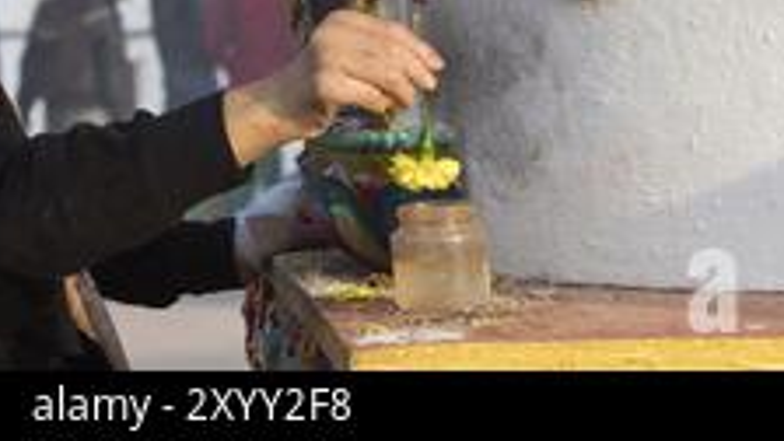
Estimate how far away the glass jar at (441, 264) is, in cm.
379.3
